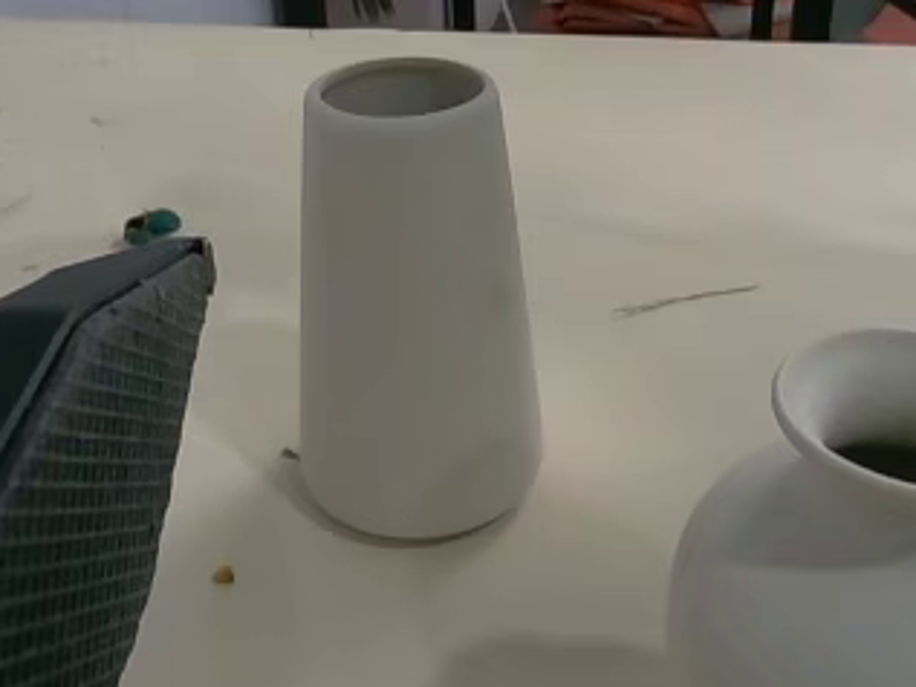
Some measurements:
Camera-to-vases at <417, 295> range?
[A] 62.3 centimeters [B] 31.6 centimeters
[B]
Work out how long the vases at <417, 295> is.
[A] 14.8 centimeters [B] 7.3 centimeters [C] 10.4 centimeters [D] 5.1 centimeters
[A]
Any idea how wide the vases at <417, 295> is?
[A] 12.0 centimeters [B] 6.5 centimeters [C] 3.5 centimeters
[B]
